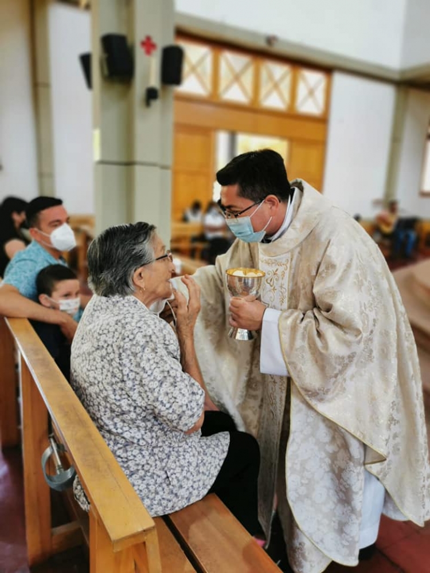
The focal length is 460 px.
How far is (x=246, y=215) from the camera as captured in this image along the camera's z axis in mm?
1655

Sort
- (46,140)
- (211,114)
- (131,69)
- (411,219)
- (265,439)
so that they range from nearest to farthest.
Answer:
(265,439) < (131,69) < (46,140) < (211,114) < (411,219)

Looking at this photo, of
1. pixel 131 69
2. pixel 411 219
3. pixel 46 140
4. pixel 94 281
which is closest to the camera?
pixel 94 281

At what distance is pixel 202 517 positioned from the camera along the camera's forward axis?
1.47 metres

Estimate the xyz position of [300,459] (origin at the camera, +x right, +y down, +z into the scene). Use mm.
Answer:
(312, 628, 1686)

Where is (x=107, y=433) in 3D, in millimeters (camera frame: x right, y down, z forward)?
(-312, 427, 1347)

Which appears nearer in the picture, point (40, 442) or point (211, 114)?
point (40, 442)

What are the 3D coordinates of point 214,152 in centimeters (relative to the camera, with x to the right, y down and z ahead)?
(-2, -279, 966)

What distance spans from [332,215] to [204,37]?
27.0 ft

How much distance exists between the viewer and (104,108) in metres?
4.43

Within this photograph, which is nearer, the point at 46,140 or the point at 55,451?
the point at 55,451

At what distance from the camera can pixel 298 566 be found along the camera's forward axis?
175cm

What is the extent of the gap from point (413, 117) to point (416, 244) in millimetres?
3310

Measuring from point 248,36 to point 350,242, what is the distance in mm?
8604

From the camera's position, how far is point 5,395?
2.68m

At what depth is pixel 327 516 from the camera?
1.70m

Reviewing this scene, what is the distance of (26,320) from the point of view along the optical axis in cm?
207

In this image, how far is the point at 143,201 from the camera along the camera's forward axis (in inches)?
179

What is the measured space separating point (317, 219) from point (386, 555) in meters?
1.47

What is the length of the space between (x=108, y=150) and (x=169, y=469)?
375cm

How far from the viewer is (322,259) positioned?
1602mm

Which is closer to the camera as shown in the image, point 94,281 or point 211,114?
point 94,281

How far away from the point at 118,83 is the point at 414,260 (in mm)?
8420
